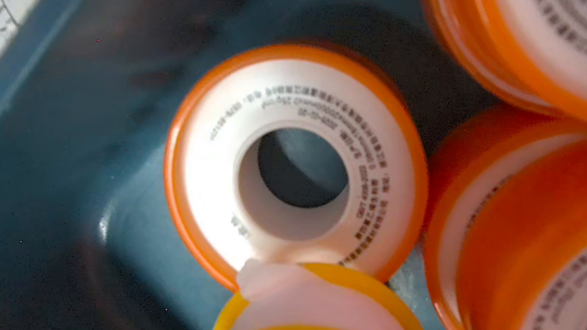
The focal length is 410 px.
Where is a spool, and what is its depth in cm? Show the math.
Pixel: (314, 92)
Endpoints: (164, 173), (424, 155)
Size in pixels = √((424 - 164)² + (173 - 155)²) = 261 px
Actual size ≈ 6.5 cm
Distance = focal length × actual size / size in pixels = 410 × 6.5 / 261 = 10.2 cm
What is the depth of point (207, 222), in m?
0.108
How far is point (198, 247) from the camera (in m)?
0.109
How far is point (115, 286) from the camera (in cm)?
14.9
